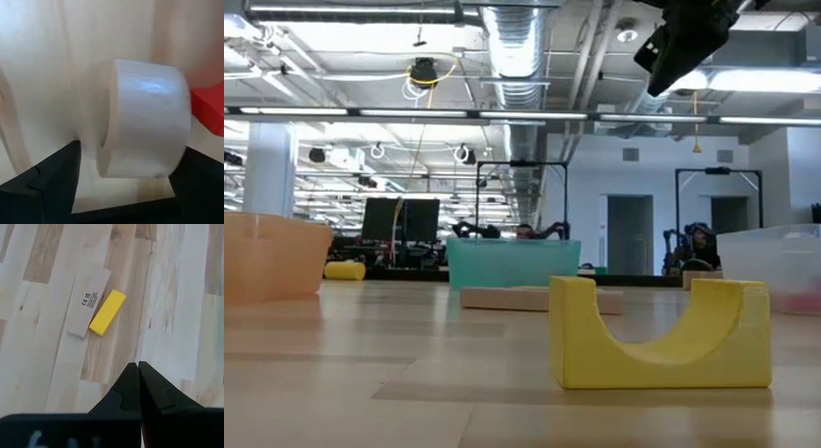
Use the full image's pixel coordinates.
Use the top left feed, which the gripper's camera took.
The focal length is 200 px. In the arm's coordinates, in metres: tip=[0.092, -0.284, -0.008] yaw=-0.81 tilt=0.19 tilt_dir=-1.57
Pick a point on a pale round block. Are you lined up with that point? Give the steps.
Pale round block: pixel (144, 118)
Spot straight below the gripper: (120, 149)
Error right in the picture: about 0.003 m
Error up in the picture: about 0.031 m
Picture right, in the arm's axes = (cos(yaw), sin(yaw)) = (cos(-0.81), sin(-0.81)) = (0.689, -0.724)
Picture up, in the arm's axes = (-sin(yaw), cos(yaw)) = (0.724, 0.689)
Move = error right * picture right + error up * picture up = 0.003 * (0.689, -0.724) + 0.031 * (0.724, 0.689) = (0.025, 0.019) m
Target = tip + move = (0.092, -0.284) + (0.025, 0.019) = (0.117, -0.265) m
Length of the move = sqrt(0.025^2 + 0.019^2) = 0.031 m
Lined up (within 0.02 m)? 0.031 >= 0.02, so no
